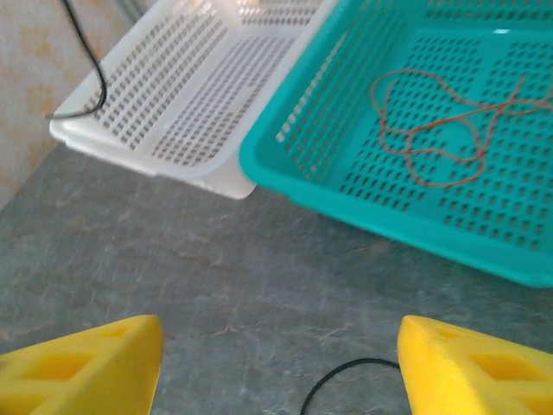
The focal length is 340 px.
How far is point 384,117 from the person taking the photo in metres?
0.36

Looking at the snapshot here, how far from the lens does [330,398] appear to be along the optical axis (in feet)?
0.82

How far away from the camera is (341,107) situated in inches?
13.32

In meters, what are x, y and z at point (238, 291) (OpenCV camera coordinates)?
(-0.039, 0.082, 0.317)

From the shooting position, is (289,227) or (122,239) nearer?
(289,227)

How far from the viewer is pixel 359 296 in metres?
0.28

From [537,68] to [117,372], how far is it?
43.1cm

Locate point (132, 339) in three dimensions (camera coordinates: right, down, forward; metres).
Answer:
(-0.034, 0.031, 0.076)

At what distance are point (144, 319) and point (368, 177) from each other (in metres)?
0.28

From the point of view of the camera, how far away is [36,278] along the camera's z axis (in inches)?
16.07

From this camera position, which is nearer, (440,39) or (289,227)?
(289,227)

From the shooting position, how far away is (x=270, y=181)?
0.23 meters

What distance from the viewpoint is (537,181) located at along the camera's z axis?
0.924 feet

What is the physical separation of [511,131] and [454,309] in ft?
0.58

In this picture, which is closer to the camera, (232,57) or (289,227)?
(289,227)

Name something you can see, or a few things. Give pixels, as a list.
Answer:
- orange-brown cable (433, 129)

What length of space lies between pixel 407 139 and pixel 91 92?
36.6cm

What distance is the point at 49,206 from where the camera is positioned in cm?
47.4
